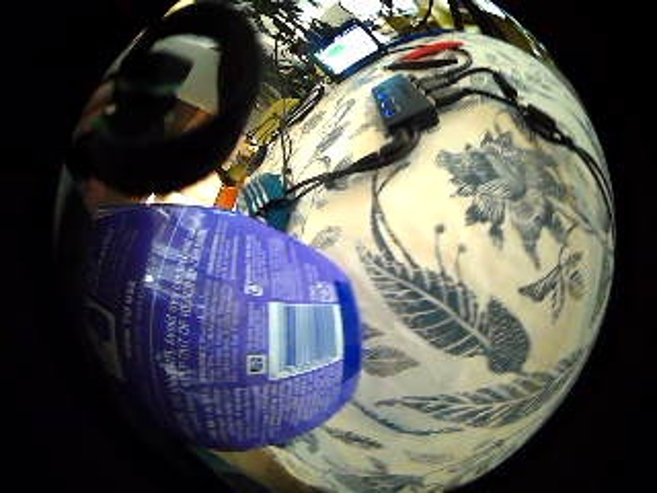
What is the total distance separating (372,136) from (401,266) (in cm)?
11.3

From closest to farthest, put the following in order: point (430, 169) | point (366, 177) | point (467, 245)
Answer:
point (467, 245)
point (430, 169)
point (366, 177)

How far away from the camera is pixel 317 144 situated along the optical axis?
0.625 ft

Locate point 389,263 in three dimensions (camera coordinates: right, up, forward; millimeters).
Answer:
(29, -14, 78)

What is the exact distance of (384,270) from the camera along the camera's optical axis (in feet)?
0.257

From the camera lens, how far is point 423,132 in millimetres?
82

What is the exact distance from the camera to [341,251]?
0.340 ft

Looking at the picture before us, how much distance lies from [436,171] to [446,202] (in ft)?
0.067

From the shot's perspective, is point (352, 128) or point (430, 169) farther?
point (352, 128)

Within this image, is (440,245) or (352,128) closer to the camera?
(440,245)

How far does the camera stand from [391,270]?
7.6cm

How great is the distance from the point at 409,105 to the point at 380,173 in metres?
0.059

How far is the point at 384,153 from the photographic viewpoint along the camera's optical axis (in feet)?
0.293

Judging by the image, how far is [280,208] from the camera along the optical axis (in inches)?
6.42

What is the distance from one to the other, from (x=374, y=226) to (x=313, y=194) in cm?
8.1

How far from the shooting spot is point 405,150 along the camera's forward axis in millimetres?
83

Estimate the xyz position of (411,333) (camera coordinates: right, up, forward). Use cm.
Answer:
(3.6, -4.4, 5.9)

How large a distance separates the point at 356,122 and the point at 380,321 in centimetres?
18.6

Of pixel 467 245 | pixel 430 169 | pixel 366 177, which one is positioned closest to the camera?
pixel 467 245

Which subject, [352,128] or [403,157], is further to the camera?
[352,128]

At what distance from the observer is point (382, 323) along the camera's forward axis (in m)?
0.070

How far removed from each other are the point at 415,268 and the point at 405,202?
1.45 inches

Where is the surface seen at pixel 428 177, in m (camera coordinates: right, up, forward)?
(0.052, 0.033, 0.074)
